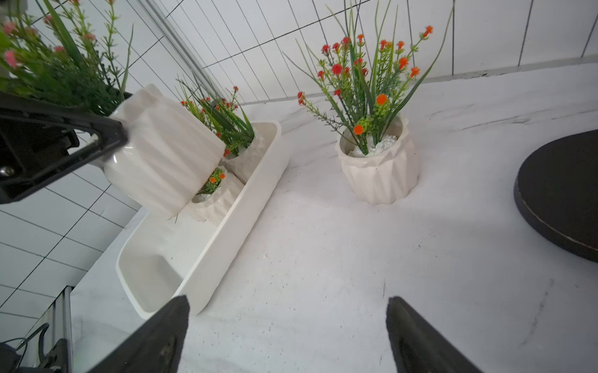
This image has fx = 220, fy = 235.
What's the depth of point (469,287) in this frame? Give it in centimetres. Close to 21 centimetres.
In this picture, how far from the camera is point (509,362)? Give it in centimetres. The depth is 17 centimetres.
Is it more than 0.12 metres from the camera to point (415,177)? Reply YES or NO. YES
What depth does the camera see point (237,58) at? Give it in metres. 0.62 metres or so.
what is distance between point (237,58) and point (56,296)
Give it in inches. It's about 32 inches.
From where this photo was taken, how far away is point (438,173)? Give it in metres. 0.28 metres, roughly.
